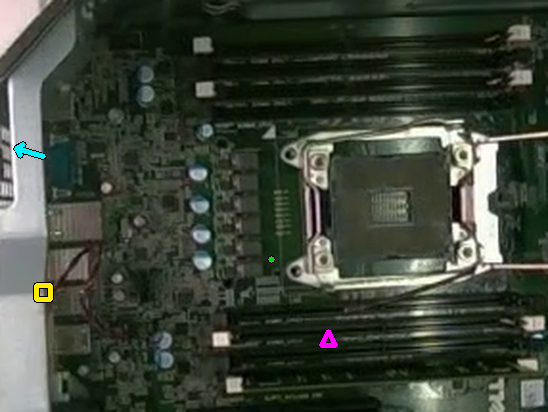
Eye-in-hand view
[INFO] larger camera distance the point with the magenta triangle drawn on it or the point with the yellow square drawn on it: the point with the magenta triangle drawn on it
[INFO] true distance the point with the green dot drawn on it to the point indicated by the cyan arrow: 0.17 m
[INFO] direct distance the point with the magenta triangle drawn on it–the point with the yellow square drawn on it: 0.19 m
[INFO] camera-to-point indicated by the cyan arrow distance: 0.22 m
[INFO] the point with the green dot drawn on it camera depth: 0.36 m
